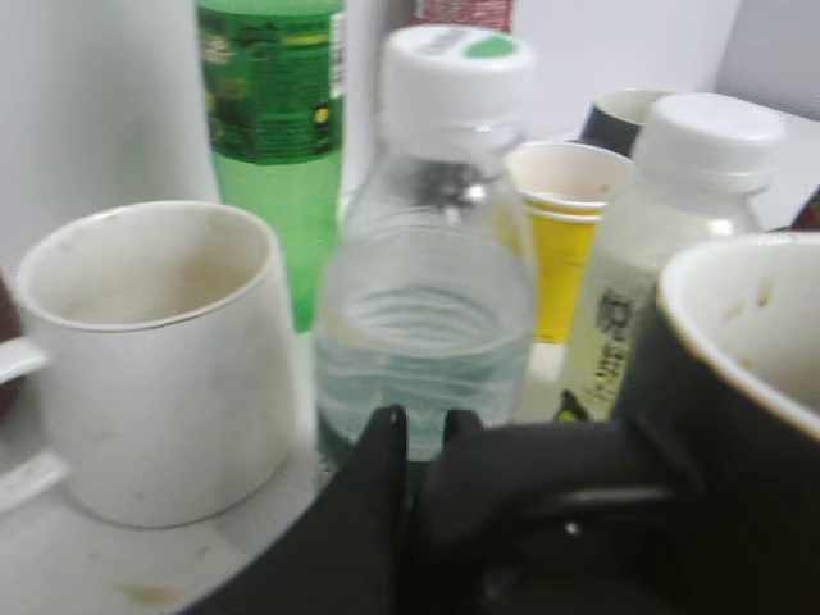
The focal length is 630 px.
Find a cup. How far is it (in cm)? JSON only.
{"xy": [155, 351], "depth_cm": 18.6}
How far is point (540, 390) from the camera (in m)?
0.288
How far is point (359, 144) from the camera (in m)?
0.445
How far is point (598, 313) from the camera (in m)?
0.212
